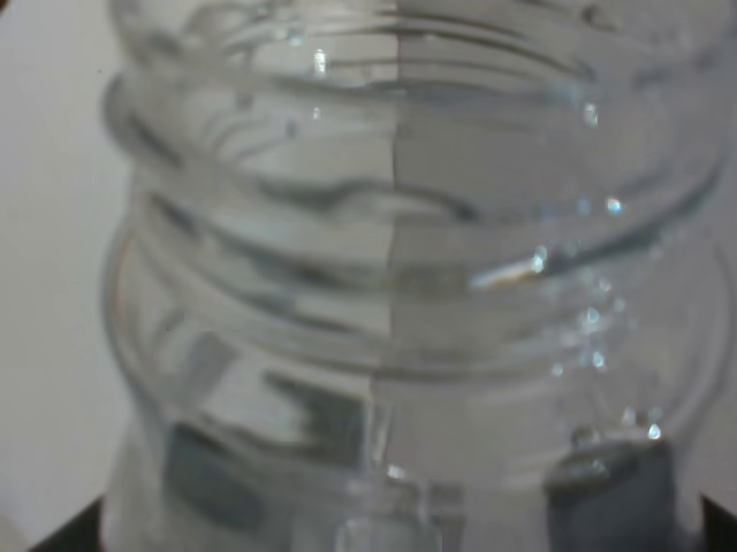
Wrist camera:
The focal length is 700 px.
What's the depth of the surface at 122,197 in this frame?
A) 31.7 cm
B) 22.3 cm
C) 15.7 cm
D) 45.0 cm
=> B)
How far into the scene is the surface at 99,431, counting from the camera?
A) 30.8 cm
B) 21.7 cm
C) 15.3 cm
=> B)
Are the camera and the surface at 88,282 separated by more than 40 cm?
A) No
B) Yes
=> A)
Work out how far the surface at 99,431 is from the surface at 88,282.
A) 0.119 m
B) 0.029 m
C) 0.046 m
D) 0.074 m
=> C)
